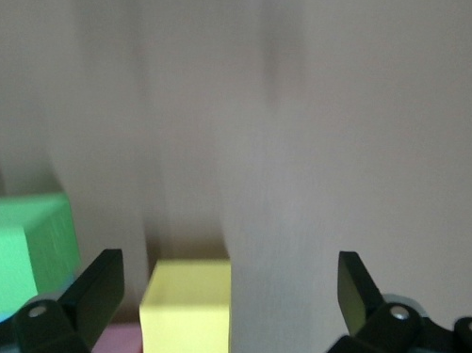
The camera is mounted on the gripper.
Q1. Suppose the gripper picks items starting from the bottom of the frame and working up. Which of the green cube near <13, 248> or the yellow cube near <187, 304> does it pick first?
A1. the yellow cube

Q2. Which way does the green cube near <13, 248> slide in the picture if it's pulled away from the yellow cube near <187, 304>, right or left?
A2. left

Q3. Does dragging the green cube near <13, 248> rightward take it away from the middle of the image?
A3. no

Q4. Scanning the photo from top to bottom, do you reach the green cube near <13, 248> after the yellow cube near <187, 304>?
A4. no

